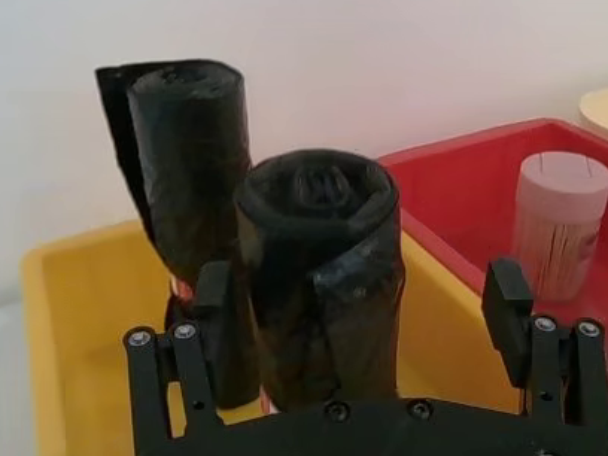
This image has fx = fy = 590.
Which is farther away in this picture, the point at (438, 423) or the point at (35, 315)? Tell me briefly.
I think the point at (35, 315).
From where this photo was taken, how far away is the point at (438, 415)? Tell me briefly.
I'd say 11.8 centimetres.
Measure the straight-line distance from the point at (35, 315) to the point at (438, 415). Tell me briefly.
Close to 24.7 centimetres.
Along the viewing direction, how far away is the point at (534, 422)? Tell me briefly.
Somewhere near 11.5 centimetres.
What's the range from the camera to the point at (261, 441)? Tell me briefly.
Its depth is about 11.6 centimetres.
